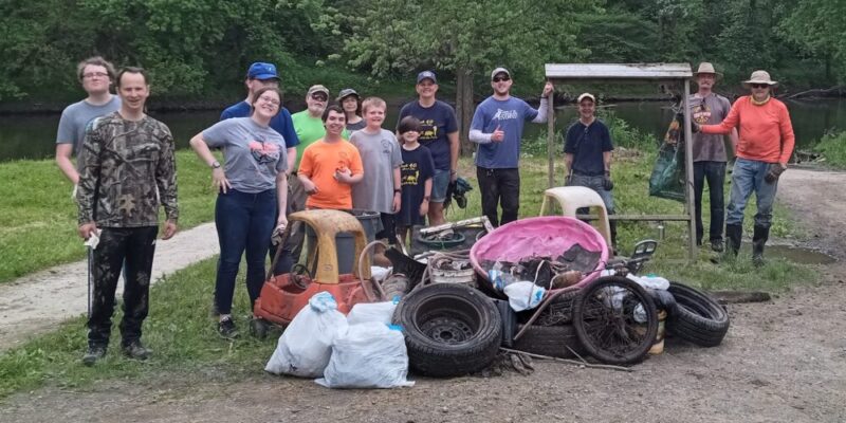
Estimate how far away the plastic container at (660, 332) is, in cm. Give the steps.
Endpoints: (665, 311), (655, 355)
Actual span: about 28.7 cm
Span in the image = sqrt((665 - 655)^2 + (355 - 311)^2) = 45 px
Focal length: about 880 px
Depth = focal length * actual span / span in the image = 880 * 28.7 / 45 = 561.2 cm
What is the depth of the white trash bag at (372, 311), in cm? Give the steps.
Endpoints: (347, 314), (394, 313)
Actual span: about 28.7 cm
Span in the image = sqrt((394 - 347)^2 + (314 - 313)^2) = 47 px
Depth = focal length * actual span / span in the image = 880 * 28.7 / 47 = 537.4 cm
